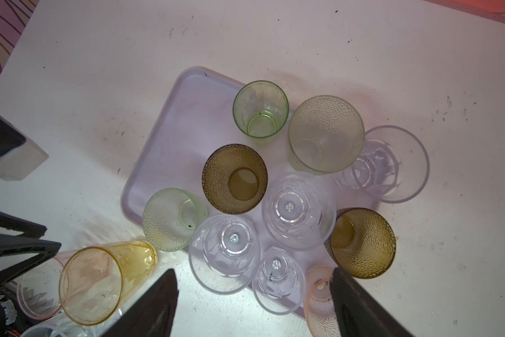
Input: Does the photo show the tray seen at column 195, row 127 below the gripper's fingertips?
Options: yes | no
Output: no
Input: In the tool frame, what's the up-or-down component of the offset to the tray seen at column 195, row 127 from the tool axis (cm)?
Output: 0.1 cm up.
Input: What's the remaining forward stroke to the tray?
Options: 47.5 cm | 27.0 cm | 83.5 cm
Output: 27.0 cm
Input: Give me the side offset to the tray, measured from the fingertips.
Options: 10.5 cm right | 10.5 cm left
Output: 10.5 cm left
